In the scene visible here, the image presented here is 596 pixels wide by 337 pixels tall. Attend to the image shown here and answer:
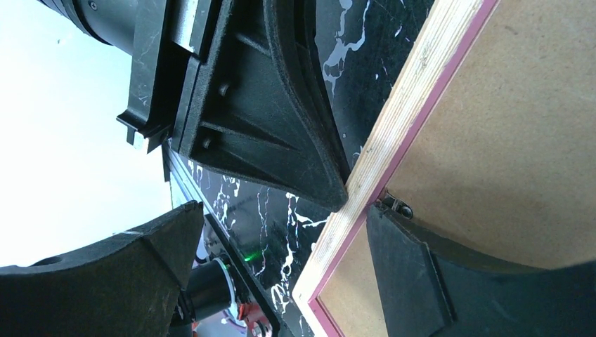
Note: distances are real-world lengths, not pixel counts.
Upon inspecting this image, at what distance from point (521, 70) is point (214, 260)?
1.209 ft

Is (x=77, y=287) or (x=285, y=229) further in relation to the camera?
(x=285, y=229)

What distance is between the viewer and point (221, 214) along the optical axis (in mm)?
386

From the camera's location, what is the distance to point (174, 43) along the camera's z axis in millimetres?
107

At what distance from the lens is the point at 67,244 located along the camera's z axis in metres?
0.553

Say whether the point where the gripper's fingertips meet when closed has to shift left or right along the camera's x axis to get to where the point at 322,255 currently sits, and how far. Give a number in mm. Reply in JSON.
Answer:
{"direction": "right", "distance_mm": 22}

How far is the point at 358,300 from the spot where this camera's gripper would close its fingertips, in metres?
0.077

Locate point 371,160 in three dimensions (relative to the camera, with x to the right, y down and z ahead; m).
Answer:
(0.032, -0.005, 0.135)

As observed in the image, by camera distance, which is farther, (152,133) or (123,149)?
(123,149)

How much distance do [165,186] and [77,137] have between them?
0.181m

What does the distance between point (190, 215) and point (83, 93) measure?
440mm

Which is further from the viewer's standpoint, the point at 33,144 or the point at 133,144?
the point at 33,144

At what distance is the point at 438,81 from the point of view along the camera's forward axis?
0.347 ft

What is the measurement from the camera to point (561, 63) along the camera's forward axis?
8.4cm

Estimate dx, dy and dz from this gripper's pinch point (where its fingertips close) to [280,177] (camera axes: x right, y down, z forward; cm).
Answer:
(-0.1, -1.5, 0.1)

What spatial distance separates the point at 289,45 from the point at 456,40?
5.5 cm

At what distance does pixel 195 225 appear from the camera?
0.453 ft

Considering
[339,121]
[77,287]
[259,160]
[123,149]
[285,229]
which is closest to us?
[77,287]

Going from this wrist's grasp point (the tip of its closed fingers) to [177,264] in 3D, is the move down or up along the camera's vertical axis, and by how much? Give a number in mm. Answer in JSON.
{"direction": "down", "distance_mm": 18}

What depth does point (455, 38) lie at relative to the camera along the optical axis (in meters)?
0.096

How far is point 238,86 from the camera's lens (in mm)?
127

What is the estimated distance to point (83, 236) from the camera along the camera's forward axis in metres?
0.565

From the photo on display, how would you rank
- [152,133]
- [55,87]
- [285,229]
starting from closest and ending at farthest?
1. [152,133]
2. [285,229]
3. [55,87]

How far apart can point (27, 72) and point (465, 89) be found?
0.521m

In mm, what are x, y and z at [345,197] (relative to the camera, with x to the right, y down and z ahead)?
(23, 13, 149)

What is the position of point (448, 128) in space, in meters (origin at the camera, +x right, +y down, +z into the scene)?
(0.056, -0.016, 0.114)

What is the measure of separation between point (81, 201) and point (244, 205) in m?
0.388
